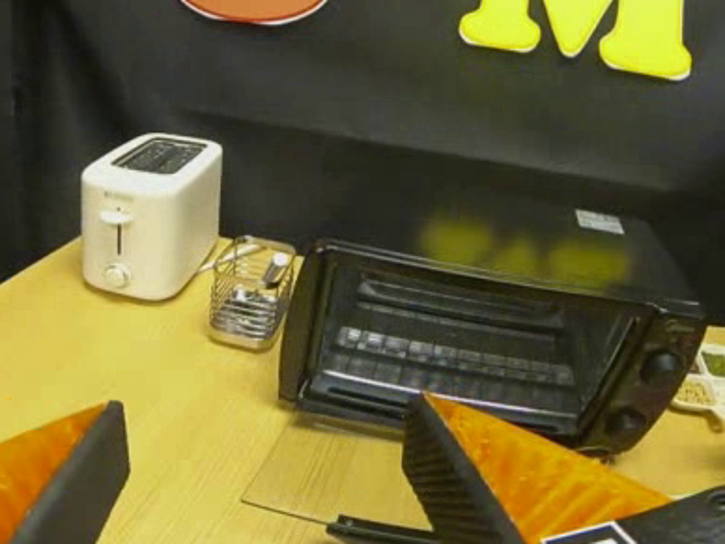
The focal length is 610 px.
The camera sees the black electric oven at (486,343) at a depth of 58 cm.
The camera sees the white toaster at (150,215) at a depth of 57 cm.
The camera sees the spot at (286,143) at a depth of 78 cm.
